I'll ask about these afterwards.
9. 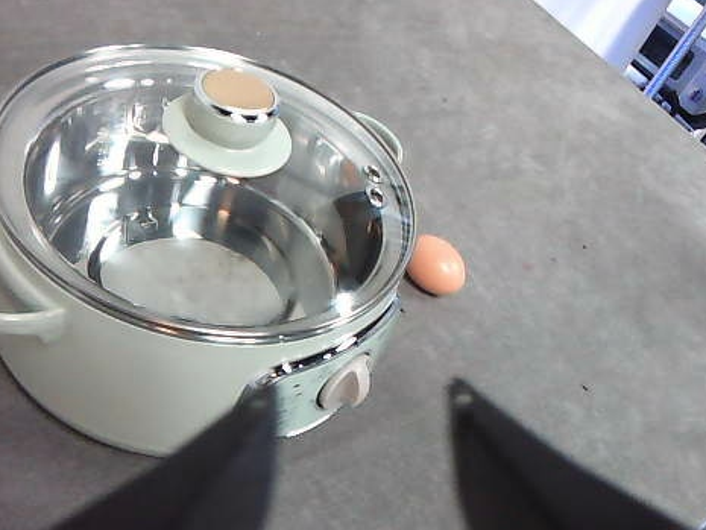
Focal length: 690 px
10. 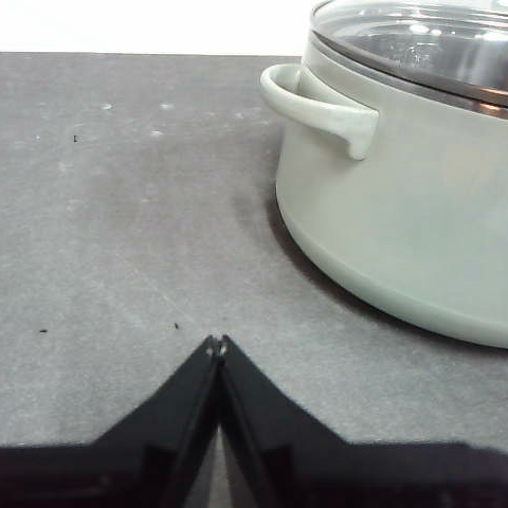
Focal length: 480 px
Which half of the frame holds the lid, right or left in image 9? left
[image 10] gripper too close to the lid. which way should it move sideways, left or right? left
